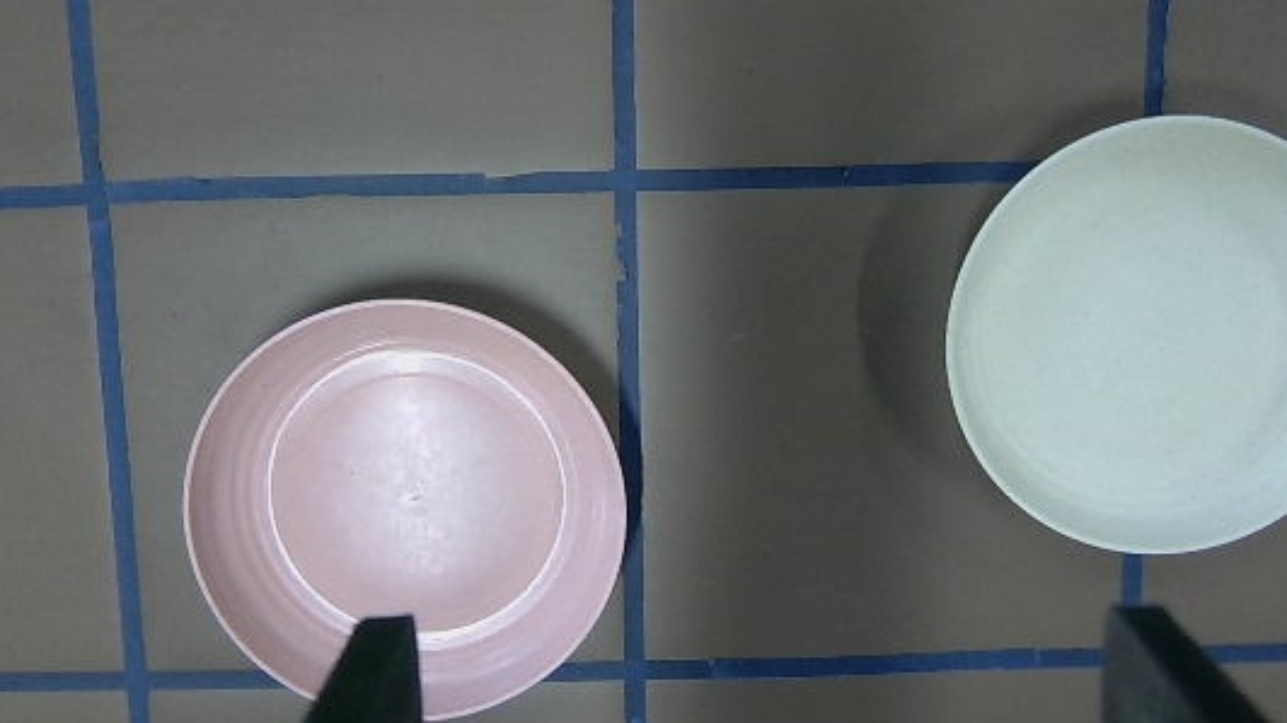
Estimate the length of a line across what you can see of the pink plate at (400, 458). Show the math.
Real size ≈ 20.4 cm
Edge pixels: (190, 464), (620, 547)
Apparent size = √((620 − 190)² + (547 − 464)²) = 438 px
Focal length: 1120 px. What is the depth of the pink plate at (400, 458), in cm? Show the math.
Distance = focal length × real size ÷ apparent size = 1120 × 20.4 ÷ 438 = 52.2 cm
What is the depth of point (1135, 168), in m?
0.505
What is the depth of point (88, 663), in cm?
55.0
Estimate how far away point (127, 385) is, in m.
0.530
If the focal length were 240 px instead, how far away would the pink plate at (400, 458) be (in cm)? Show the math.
Distance = focal length × real size ÷ apparent size = 240 × 20.4 ÷ 438 = 11.2 cm
